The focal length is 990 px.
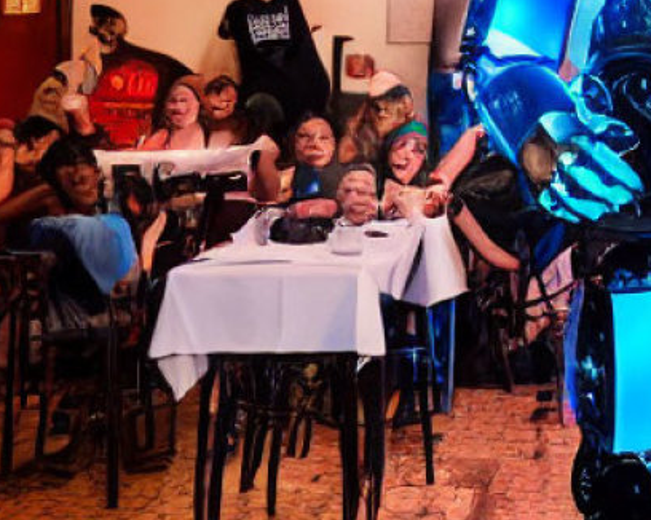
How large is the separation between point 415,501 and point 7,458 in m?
1.48

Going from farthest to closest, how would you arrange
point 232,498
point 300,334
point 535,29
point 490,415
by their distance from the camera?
1. point 490,415
2. point 232,498
3. point 300,334
4. point 535,29

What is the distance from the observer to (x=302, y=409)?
301 centimetres

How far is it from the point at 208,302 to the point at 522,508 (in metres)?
1.28

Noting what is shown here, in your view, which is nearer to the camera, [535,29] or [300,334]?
[535,29]

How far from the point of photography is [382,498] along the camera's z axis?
3.51m

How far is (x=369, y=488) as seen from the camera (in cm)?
320

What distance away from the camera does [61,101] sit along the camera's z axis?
5827 millimetres

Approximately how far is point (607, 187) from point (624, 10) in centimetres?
32

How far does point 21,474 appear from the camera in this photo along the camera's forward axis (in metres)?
3.91

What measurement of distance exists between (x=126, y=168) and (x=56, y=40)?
5.31 ft

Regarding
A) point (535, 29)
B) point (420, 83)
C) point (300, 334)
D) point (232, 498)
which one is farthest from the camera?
point (420, 83)

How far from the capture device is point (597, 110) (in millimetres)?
1299

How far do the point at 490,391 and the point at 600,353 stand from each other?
347cm

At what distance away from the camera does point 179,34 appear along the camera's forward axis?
5778mm

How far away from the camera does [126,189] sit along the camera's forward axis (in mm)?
5020

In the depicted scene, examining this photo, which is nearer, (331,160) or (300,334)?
(300,334)

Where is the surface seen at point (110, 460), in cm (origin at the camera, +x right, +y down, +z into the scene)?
(-67, 63, 348)

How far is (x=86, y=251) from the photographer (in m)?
3.73

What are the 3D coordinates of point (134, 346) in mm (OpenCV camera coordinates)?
(-715, 323, 4108)

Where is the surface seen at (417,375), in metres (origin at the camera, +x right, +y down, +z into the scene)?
(0.34, 0.42, 3.70)

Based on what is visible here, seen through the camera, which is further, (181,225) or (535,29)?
(181,225)

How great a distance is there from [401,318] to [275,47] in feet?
7.18
